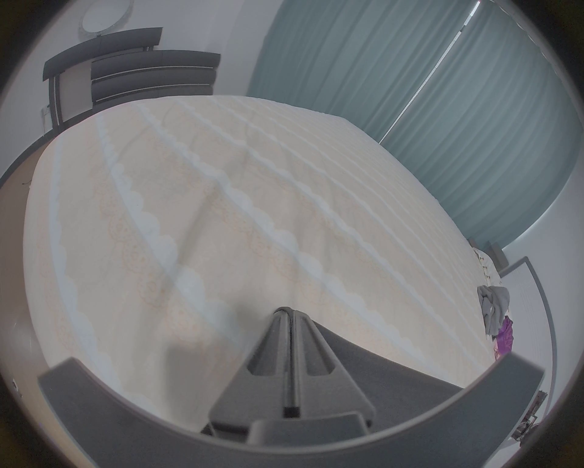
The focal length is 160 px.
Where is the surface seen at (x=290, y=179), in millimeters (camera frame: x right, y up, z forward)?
(-1, 67, 188)

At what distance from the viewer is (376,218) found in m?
0.230

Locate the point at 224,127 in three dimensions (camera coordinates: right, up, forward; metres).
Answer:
(-0.105, 0.167, 0.208)

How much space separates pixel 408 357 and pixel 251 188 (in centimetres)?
24.3

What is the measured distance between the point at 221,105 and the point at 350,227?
0.351 m

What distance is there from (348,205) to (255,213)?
13.6 centimetres

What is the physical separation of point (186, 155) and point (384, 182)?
428mm

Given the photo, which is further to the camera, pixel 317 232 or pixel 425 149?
pixel 425 149

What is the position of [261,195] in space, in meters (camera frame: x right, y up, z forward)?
(-0.030, 0.039, 0.153)

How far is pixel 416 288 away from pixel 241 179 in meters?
0.264

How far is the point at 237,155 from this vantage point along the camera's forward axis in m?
0.176

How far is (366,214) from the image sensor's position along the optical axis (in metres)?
0.224

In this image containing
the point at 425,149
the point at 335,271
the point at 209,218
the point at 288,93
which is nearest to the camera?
the point at 209,218

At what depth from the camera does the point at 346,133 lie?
0.567m

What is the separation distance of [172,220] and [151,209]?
0.021m

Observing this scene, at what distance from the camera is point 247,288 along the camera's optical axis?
3.98 inches

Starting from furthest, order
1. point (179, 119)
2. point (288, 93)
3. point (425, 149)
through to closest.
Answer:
point (288, 93), point (425, 149), point (179, 119)

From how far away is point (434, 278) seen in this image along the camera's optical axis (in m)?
0.221

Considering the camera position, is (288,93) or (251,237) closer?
(251,237)

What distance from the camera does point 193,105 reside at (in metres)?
0.217

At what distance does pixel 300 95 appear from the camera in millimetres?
1281

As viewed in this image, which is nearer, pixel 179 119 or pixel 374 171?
pixel 179 119

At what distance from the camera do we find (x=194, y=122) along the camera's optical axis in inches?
7.34
